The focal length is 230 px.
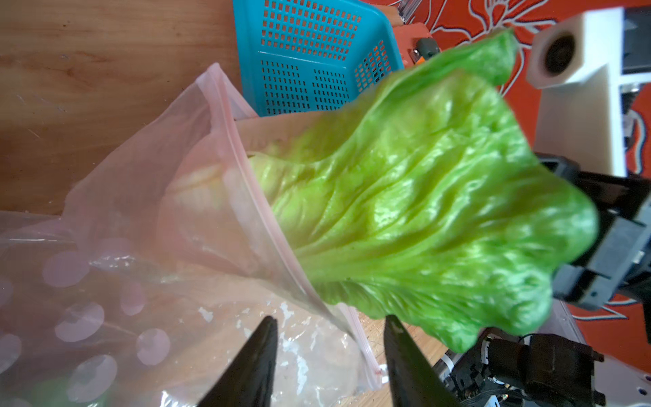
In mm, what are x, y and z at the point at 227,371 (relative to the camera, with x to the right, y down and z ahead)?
(-29, 47, 65)

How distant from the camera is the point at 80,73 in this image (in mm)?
284

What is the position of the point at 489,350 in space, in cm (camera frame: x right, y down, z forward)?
(28.9, 26.0, 41.1)

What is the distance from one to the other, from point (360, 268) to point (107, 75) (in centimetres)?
40.2

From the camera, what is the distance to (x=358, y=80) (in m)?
0.468

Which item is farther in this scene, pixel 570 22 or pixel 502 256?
pixel 570 22

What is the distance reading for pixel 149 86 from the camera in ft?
1.026

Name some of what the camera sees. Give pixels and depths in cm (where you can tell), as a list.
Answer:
- clear zipper bag (141,246)
- chinese cabbage (421,218): 8.4 cm

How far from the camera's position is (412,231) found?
8.7cm

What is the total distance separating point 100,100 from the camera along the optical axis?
11.19 inches

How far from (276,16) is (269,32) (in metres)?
0.028

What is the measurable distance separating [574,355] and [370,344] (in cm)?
29.5

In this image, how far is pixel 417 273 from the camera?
0.089 meters

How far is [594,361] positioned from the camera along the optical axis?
1.032ft

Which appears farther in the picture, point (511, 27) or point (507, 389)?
point (511, 27)

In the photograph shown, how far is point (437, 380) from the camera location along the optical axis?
0.062 meters

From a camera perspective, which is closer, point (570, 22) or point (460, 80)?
point (460, 80)

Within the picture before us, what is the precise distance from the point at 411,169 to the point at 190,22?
45.5 centimetres
